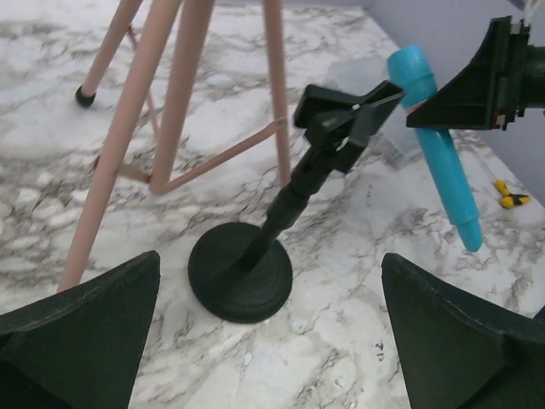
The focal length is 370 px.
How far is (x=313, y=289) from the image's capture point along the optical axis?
1.350ft

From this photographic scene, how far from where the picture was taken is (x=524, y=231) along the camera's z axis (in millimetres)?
622

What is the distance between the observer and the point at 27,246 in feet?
1.095

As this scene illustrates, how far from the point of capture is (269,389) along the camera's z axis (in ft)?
1.100

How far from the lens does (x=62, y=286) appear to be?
0.910 ft

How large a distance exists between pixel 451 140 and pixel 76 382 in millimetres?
407

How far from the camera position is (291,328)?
1.234 feet

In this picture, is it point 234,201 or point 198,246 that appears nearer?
point 198,246

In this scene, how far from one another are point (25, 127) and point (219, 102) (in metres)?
0.234

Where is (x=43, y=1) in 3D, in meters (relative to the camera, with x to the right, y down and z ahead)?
(-0.309, -0.273, 0.518)

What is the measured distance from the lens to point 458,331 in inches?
3.20

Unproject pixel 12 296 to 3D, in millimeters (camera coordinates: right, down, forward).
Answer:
(-212, 76, 308)

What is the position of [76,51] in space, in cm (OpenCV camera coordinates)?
(-25.0, -19.6, 48.8)

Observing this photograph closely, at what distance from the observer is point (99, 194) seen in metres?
0.243

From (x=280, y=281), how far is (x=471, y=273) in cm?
30.4

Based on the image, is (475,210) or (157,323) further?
(475,210)

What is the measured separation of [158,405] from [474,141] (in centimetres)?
72.0

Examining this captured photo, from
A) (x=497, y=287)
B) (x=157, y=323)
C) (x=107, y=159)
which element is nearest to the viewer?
(x=107, y=159)

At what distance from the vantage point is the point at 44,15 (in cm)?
50.4

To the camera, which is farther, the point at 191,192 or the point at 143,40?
the point at 191,192

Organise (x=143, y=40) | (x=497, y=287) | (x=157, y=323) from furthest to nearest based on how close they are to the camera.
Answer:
(x=497, y=287)
(x=157, y=323)
(x=143, y=40)

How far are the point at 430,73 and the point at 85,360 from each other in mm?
414

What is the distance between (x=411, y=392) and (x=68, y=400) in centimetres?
9.6
